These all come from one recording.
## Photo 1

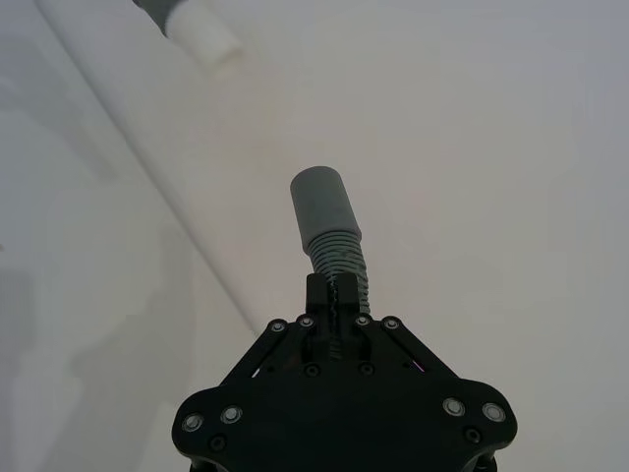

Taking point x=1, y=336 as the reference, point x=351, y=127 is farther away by 162 millimeters.
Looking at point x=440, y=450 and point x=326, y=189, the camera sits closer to point x=440, y=450.
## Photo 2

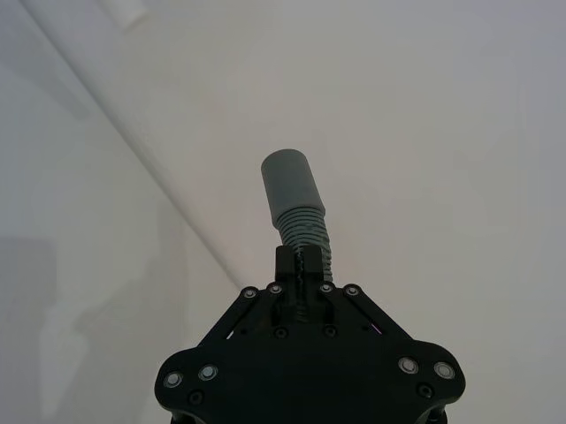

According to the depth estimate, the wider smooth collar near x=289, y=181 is 174 millimeters from the camera.
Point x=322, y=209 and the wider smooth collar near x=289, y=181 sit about 22 millimeters from each other.
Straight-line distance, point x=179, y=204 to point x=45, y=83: 157 millimeters.
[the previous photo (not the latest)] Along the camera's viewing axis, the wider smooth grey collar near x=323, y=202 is 175 millimeters out.
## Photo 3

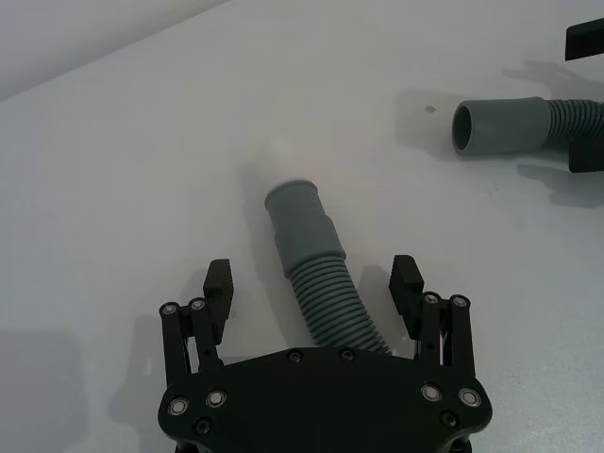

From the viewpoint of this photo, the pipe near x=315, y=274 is 124 millimeters away.
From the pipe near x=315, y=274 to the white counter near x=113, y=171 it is 102 millimeters.
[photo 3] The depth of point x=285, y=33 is 218 millimeters.
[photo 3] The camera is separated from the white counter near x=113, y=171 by 161 millimeters.
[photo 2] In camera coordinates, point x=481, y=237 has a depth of 324 millimeters.
